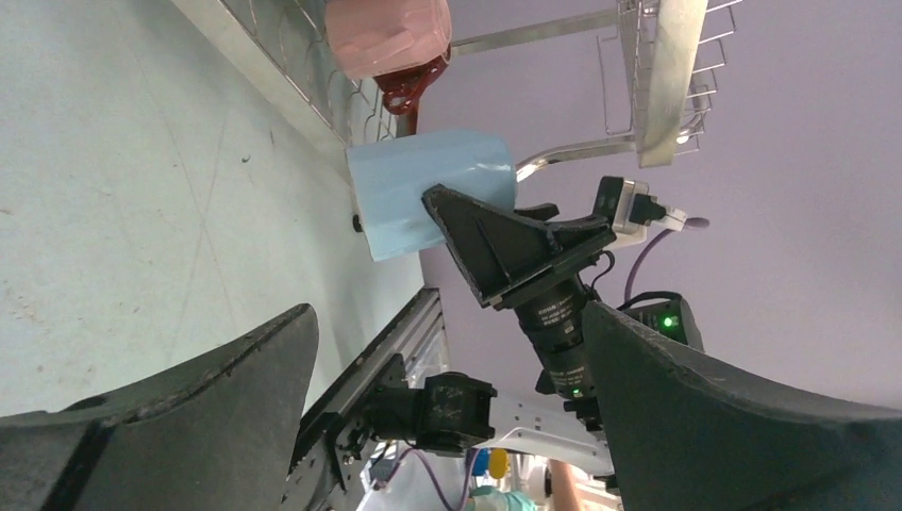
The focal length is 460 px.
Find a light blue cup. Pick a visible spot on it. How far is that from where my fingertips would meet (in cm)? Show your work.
Where the fingertips would meet: at (448, 312), depth ≈ 14.9 cm
Light blue cup: at (458, 159), depth ≈ 30.4 cm
Forward = object depth - fingertip depth = 30.4 - 14.9 = 15.5 cm
Right of the fingertips ≈ 0.5 cm
Down from the fingertips ≈ -8.3 cm
Distance = √(forward² + right² + down²) = √(15.5² + 0.5² + (-8.3)²) = 17.6 cm
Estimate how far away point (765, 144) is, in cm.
66.9
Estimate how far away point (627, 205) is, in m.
0.344
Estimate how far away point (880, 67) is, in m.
0.607
